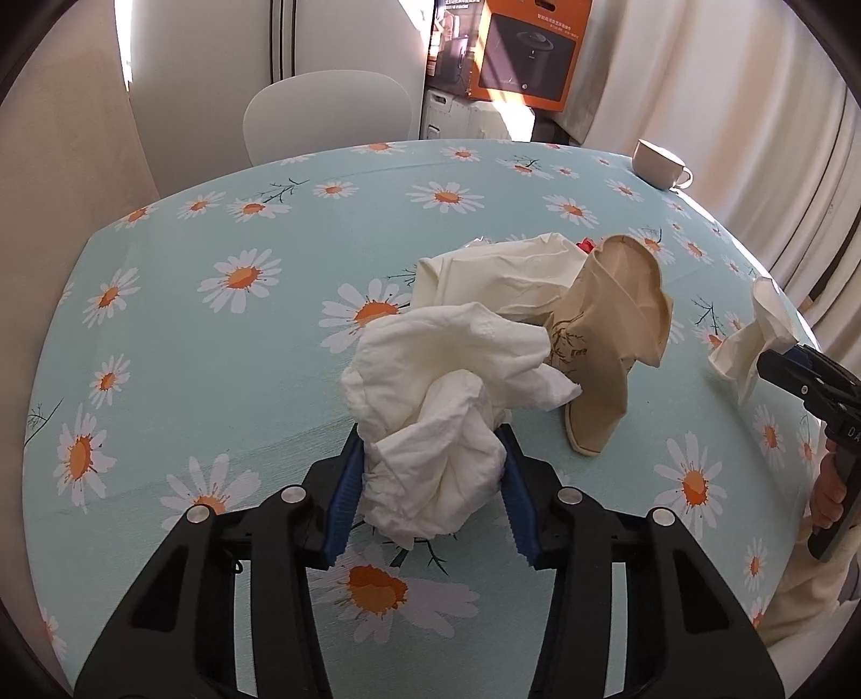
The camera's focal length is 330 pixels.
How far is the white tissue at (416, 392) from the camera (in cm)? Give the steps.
Physical size ≈ 5.8 cm
Opposite edges: (358, 343), (502, 465)
Apparent size = √((502 − 358)² + (465 − 343)²) = 189 px
Depth = focal length × physical size ÷ apparent size = 330 × 5.8 ÷ 189 = 10.1 cm
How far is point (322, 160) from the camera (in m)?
0.314
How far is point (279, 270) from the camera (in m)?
0.197
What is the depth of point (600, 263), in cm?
10.0
